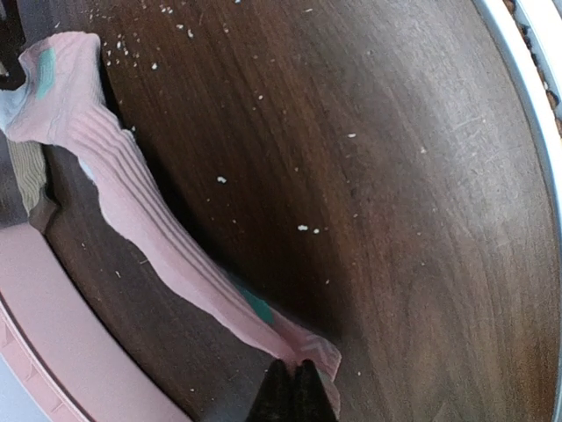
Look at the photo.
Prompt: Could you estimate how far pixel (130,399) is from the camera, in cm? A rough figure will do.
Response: Somewhere near 21 cm.

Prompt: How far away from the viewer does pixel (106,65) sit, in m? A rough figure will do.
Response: It's 0.16 m away.

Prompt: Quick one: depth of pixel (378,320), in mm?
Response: Roughly 153 mm from the viewpoint.

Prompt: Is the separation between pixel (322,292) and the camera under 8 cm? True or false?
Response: false

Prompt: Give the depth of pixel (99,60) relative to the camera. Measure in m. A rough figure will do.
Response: Around 0.16 m.

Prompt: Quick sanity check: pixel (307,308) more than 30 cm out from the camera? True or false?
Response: false

